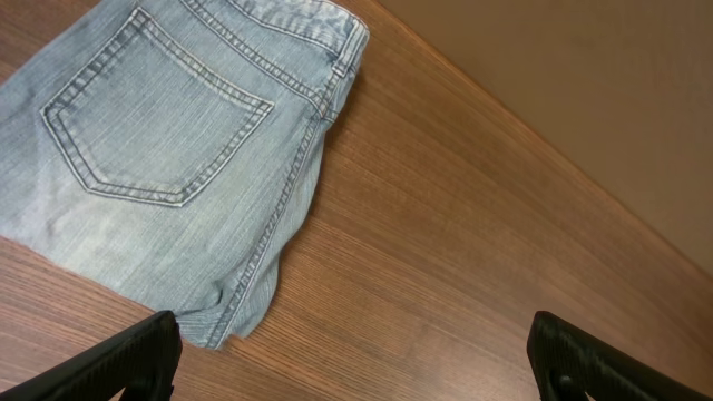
Measure how far the stitched pocket is from the gripper's fingertips. (in cm) 26.1
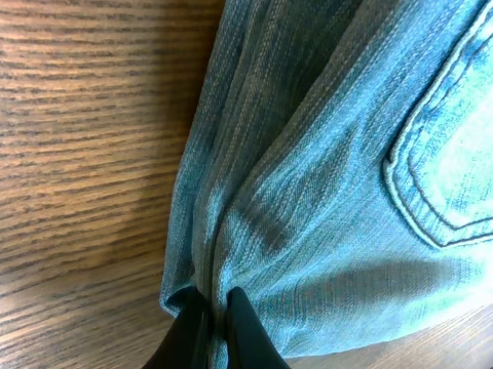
Measure how far the stitched pocket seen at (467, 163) is from the gripper's fingertips. (in cm) 11.5
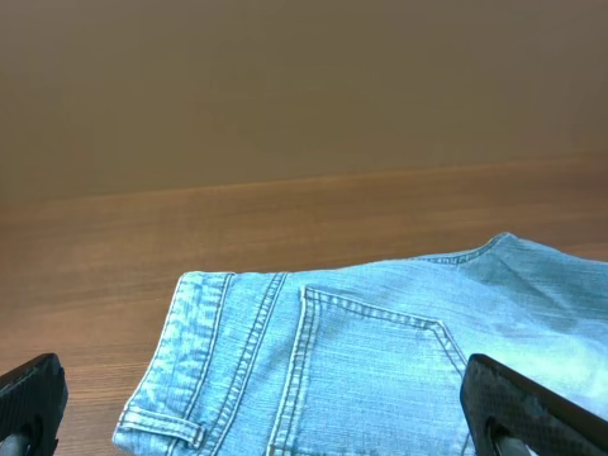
Measure how far the denim is from the gripper's fingertips. (in cm) 20.2
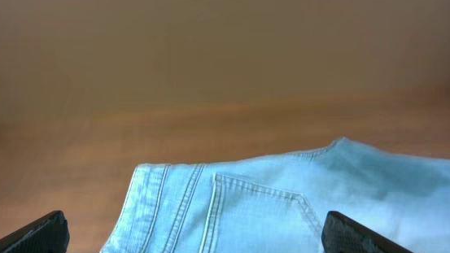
Measure how far the denim is from the gripper's fingertips. (in cm) 20.6
